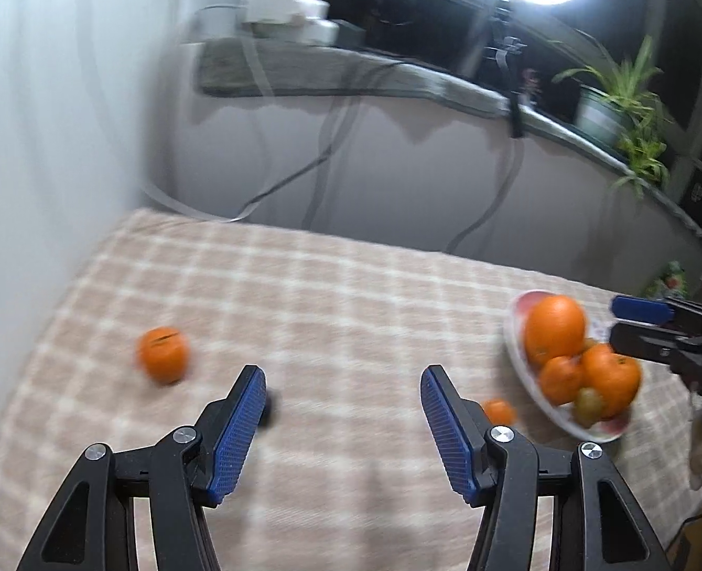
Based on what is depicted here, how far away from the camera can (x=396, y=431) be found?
0.20 metres

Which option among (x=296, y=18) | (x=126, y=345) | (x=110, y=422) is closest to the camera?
(x=110, y=422)

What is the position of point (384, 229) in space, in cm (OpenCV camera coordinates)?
(5.5, -9.2, 52.4)

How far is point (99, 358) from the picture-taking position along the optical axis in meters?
0.18

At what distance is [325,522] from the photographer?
0.15m

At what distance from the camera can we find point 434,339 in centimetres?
27.4

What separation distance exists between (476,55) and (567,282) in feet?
1.27

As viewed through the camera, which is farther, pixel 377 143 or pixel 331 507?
pixel 377 143

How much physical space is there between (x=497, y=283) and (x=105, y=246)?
17.41 inches

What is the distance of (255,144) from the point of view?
41.4 cm

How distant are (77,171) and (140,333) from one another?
172 mm

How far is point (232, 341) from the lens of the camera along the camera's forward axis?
228mm

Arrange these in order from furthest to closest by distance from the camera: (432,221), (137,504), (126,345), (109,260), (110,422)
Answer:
(432,221)
(109,260)
(126,345)
(110,422)
(137,504)

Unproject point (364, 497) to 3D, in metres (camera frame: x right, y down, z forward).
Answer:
(0.009, 0.126, 0.163)

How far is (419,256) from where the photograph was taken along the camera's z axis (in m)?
0.36

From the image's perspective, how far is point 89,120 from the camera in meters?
0.20

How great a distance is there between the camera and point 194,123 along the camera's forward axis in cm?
38.0

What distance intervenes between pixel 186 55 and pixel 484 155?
1.487 ft

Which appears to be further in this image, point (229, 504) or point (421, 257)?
point (421, 257)

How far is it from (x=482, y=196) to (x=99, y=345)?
21.27 inches

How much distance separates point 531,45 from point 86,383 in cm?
86.2

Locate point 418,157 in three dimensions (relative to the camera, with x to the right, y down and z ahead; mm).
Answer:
(100, -188, 441)

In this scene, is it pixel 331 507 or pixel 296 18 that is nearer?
pixel 331 507
